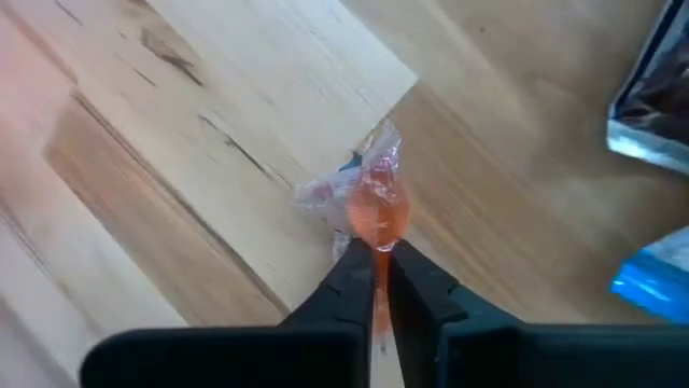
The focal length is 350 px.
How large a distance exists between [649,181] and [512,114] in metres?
0.037

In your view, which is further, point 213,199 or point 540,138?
point 213,199

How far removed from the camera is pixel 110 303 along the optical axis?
15.8 centimetres

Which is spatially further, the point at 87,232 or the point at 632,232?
the point at 87,232

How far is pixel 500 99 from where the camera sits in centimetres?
9.3

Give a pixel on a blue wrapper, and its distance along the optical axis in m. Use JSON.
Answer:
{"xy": [657, 282], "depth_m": 0.079}

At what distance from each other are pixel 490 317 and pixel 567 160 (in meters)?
0.054

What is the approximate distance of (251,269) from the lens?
12.9 centimetres

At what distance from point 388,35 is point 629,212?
0.261ft

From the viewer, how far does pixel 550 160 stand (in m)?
0.092

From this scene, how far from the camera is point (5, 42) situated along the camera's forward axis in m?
0.145

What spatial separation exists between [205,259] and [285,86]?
7.4 cm

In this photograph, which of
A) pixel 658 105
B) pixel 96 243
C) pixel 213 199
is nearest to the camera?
pixel 658 105

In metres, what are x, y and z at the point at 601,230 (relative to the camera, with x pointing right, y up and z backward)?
(0.066, -0.010, -0.092)

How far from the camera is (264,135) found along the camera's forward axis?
117 millimetres

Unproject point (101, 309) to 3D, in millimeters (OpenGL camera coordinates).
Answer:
(-116, -54, -160)

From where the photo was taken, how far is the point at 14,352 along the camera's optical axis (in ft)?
0.622

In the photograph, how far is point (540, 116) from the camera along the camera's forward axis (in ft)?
0.298
